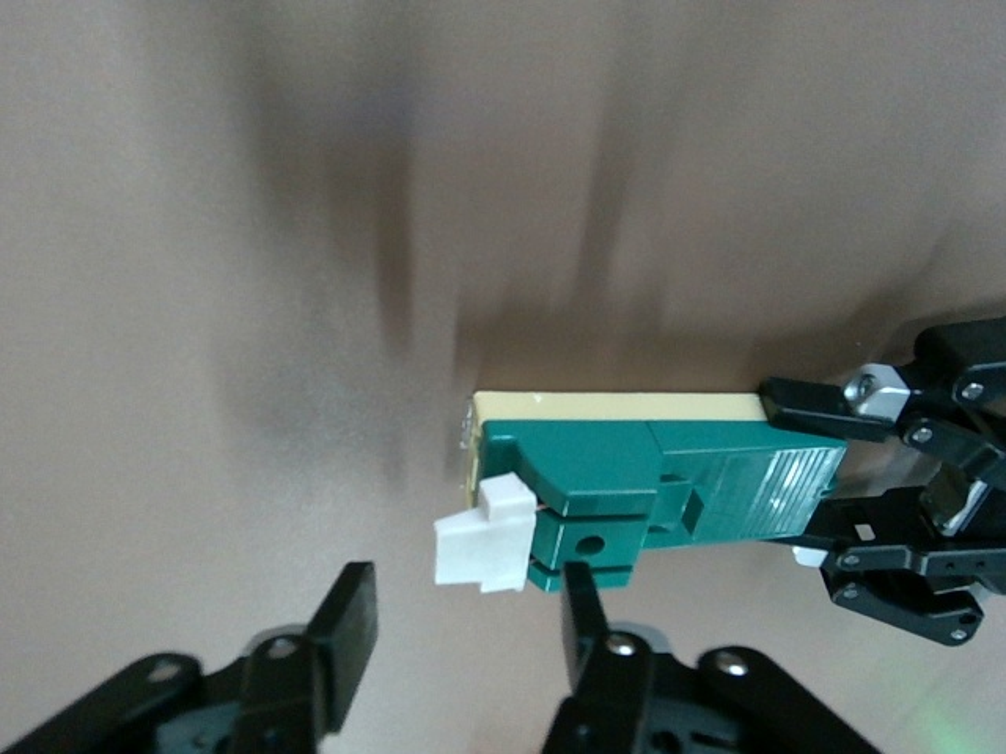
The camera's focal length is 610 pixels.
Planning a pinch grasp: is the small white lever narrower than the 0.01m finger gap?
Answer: no
